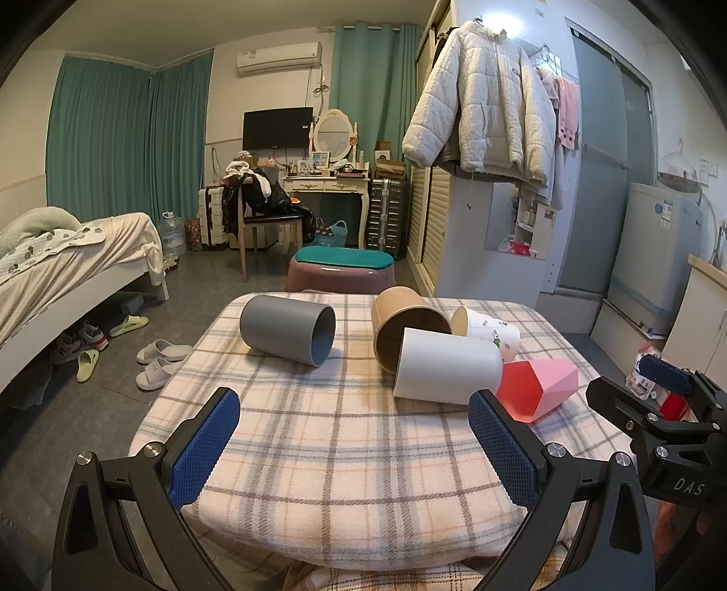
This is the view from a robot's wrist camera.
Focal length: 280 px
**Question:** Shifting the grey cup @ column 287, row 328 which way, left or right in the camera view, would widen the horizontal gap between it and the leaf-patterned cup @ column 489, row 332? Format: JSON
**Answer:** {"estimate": "left"}

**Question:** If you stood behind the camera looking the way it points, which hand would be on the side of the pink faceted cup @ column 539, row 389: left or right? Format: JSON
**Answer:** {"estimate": "right"}

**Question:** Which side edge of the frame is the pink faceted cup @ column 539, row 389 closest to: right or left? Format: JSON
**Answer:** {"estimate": "right"}

